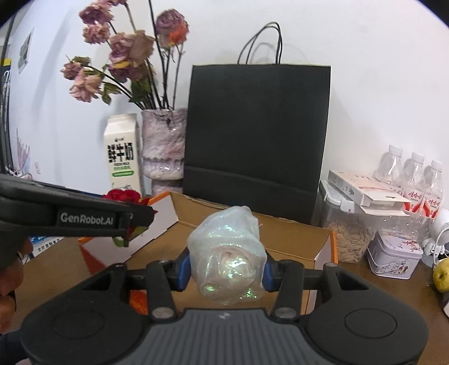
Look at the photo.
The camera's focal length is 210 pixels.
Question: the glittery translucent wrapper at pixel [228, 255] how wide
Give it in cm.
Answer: 4.1 cm

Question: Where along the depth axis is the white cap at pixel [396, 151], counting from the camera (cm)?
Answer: 29.4 cm

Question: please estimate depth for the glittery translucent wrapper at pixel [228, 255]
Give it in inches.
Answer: 4.3 in

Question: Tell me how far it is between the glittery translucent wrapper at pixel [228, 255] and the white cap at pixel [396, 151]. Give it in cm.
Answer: 39.9 cm

